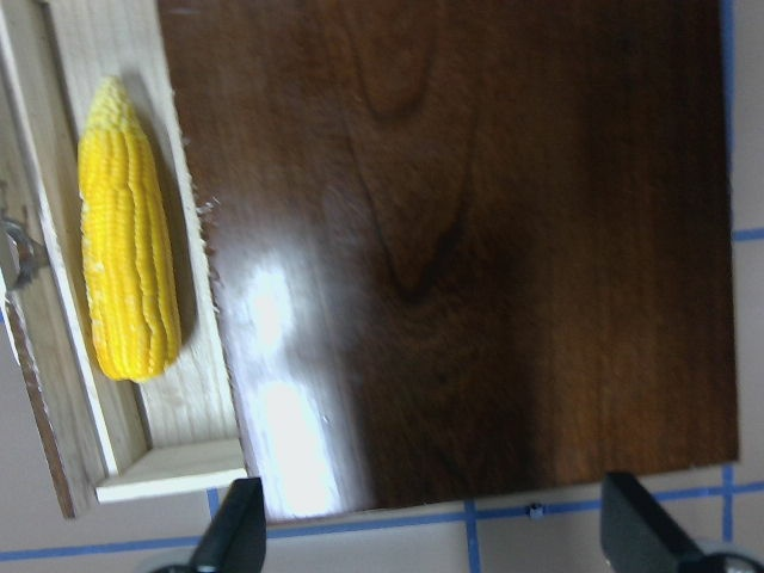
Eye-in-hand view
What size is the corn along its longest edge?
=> 0.181 m.
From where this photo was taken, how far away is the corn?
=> 0.318 m.
